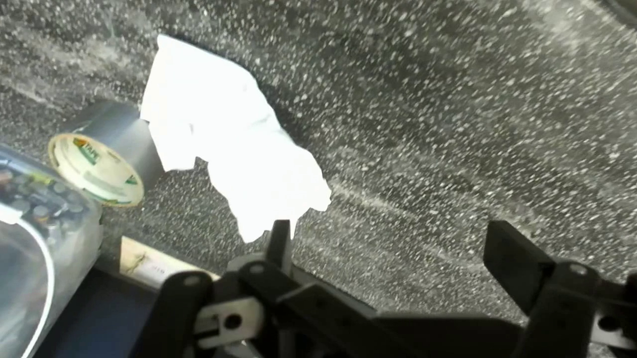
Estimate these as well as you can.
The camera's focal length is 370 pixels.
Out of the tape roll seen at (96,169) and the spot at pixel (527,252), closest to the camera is the spot at pixel (527,252).
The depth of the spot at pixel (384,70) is 23.7 cm.
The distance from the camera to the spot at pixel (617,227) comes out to 28.7 cm.
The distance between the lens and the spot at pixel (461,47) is 21.6 cm.
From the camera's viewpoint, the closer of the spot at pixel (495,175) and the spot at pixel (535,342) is the spot at pixel (535,342).
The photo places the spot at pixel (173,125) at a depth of 29.3 cm.
